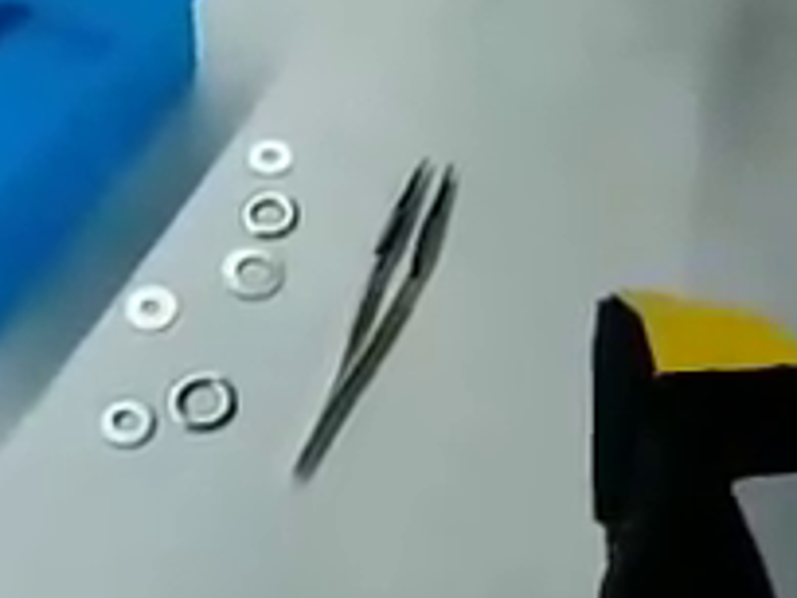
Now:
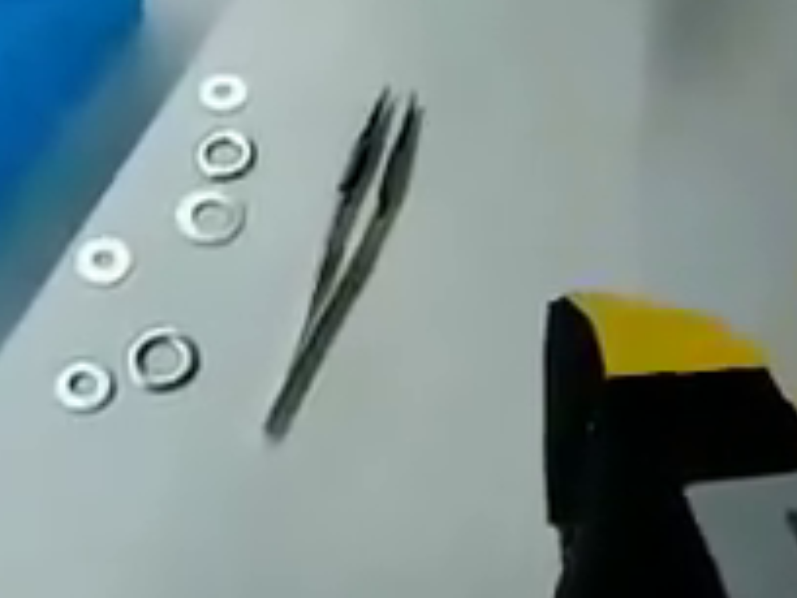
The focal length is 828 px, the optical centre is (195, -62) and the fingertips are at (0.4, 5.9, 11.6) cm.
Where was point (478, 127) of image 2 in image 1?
[512, 195]
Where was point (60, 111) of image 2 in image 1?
[114, 168]
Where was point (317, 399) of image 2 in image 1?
[346, 441]
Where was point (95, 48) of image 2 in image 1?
[150, 110]
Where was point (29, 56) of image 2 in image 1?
[88, 115]
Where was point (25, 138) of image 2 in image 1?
[80, 192]
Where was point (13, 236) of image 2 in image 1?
[65, 282]
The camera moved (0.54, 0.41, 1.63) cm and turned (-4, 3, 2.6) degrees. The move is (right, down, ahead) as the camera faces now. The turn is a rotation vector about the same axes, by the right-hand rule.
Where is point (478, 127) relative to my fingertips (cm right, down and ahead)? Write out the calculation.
Same point in image 1: (512, 195)
Lens distortion: too large to triangulate
Estimated depth ~ 25.5 cm
Right of the camera ~ 9.3 cm
Down from the camera ~ 6.2 cm
From the fingertips = (right, down, depth) - fingertips = (9.3, 6.2, 25.5) - (0.4, 5.9, 11.6) = (8.9, 0.3, 13.9) cm
Between the fingers? no
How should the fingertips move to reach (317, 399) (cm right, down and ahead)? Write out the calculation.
Same point in image 1: (346, 441)
Lens distortion: too large to triangulate
Estimated depth ~ 18.9 cm
Right of the camera ~ 3.2 cm
Down from the camera ~ 11.9 cm
From the fingertips = (right, down, depth) - fingertips = (3.2, 11.9, 18.9) - (0.4, 5.9, 11.6) = (2.8, 6.0, 7.3) cm
Between the fingers? no
